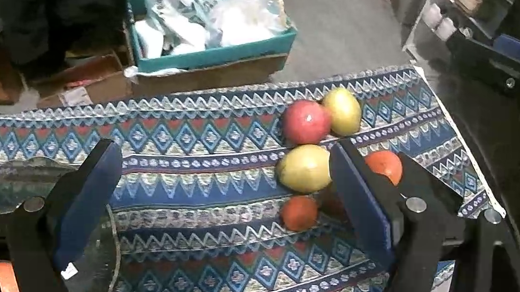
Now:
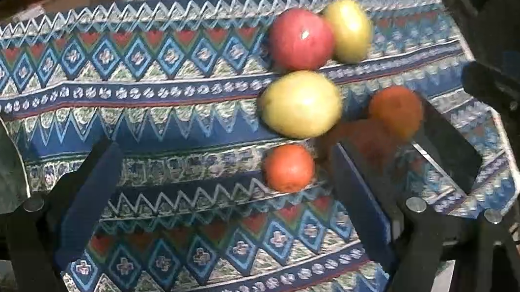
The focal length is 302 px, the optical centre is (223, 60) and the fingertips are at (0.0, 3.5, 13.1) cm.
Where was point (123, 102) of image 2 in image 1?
[177, 170]
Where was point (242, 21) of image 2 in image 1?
[262, 110]
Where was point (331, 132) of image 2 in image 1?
[330, 187]
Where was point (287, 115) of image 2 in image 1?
[297, 176]
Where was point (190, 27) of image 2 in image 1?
[224, 115]
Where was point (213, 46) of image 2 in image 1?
[241, 129]
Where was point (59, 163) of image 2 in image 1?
[130, 212]
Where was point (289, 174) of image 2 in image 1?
[299, 217]
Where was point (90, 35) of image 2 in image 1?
[150, 120]
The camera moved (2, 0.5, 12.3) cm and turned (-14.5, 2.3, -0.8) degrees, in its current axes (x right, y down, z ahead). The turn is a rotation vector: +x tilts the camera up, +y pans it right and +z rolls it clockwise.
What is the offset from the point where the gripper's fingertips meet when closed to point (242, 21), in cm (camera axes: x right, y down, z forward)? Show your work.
In image 1: (262, 110)
Lens distortion: too large to triangulate
Depth by eye: about 35.6 cm
Right of the camera = (x - centre x) * depth / focal length = (242 - 223) * 35.6 / 302 = 2.2 cm
Down from the camera = (y - centre y) * depth / focal length = (21 - 60) * 35.6 / 302 = -4.6 cm
From the fingertips = (right, down, depth) - fingertips = (2.2, -4.6, 35.6) - (0.0, 3.5, 13.1) = (2.2, -8.1, 22.5) cm
Would the fingertips close on that exact spot? no
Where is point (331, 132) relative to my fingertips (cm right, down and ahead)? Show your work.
In image 1: (330, 187)
Lens distortion: too large to triangulate
Depth by eye: about 27.6 cm
Right of the camera: about 10.5 cm
Down from the camera: about 7.1 cm
From the fingertips = (right, down, depth) - fingertips = (10.5, 7.1, 27.6) - (0.0, 3.5, 13.1) = (10.5, 3.6, 14.5) cm
Would the fingertips close on that exact spot? no
